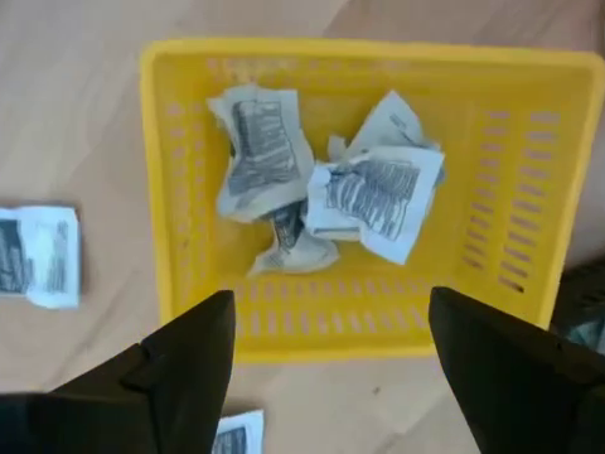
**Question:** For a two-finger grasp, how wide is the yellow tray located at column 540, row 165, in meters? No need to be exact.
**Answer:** 0.15 meters.

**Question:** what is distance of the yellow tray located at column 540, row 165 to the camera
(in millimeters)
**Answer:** 158 millimeters.

